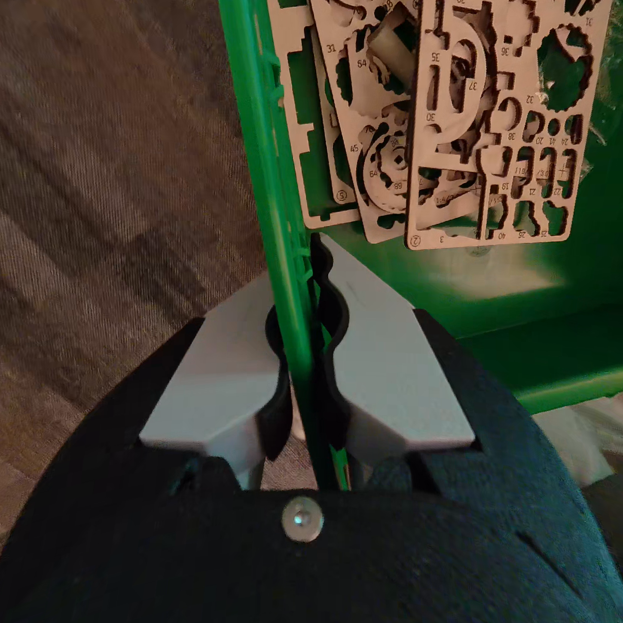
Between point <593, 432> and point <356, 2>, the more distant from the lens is point <593, 432>.
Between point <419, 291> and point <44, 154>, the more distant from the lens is point <44, 154>.
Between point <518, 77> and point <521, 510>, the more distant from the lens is point <518, 77>.
